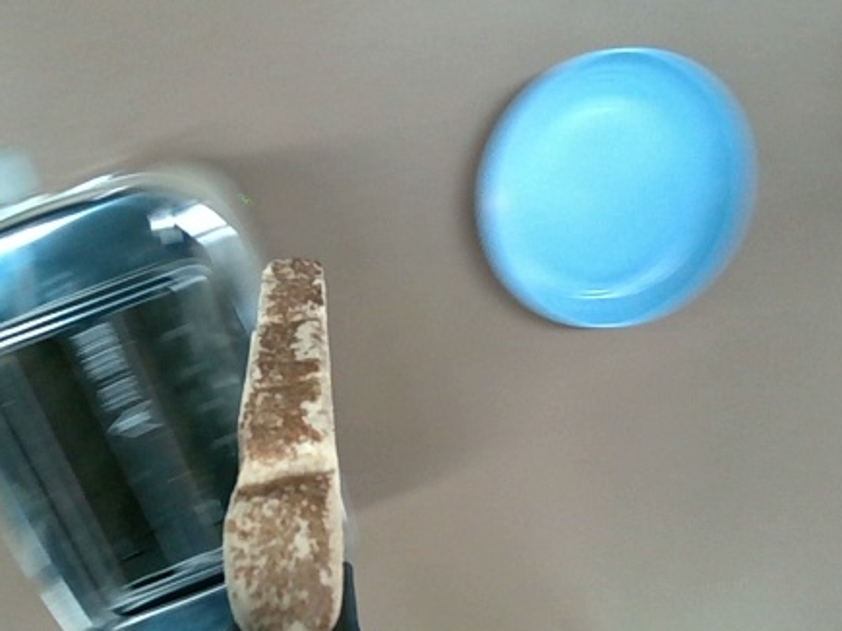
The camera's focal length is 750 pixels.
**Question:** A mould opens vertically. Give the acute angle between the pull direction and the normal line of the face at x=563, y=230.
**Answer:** 1°

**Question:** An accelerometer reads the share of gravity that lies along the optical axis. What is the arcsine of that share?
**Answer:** 70°

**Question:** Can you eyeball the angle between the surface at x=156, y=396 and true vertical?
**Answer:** 78°

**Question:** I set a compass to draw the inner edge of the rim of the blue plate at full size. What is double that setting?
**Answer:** 19 cm

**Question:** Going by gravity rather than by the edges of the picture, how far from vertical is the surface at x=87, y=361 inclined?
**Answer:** 81°

